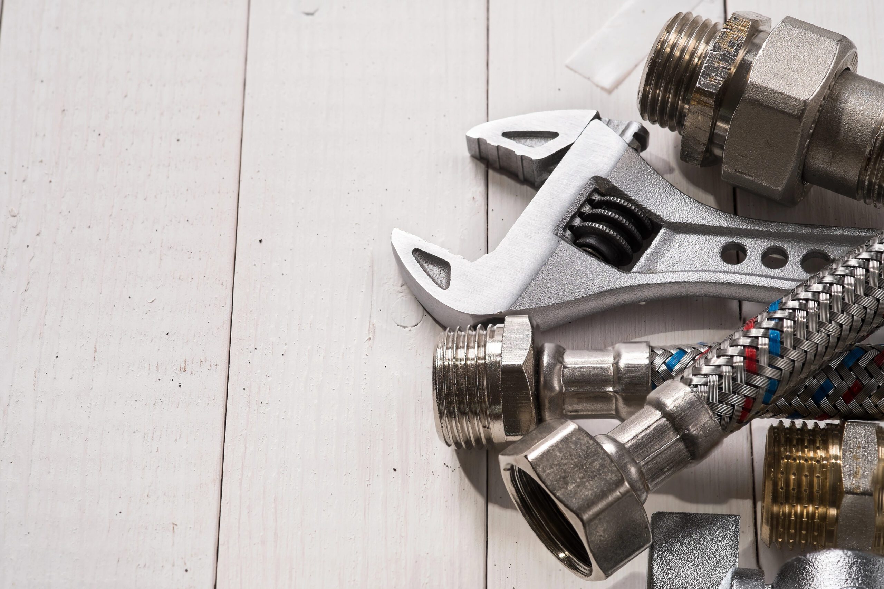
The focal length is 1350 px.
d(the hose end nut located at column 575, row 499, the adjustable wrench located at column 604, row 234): 5.9 cm.
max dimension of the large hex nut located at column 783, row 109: 3.1 cm.
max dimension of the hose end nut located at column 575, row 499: 2.6 cm.
